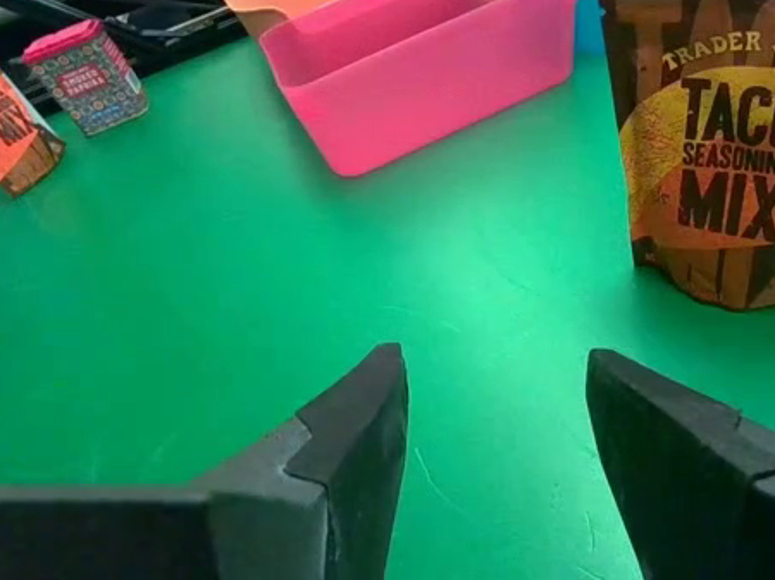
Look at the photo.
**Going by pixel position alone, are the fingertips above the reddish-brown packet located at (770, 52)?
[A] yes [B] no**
B

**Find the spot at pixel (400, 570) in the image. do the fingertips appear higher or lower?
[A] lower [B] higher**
B

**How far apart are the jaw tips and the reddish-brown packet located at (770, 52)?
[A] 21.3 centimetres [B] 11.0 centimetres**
B

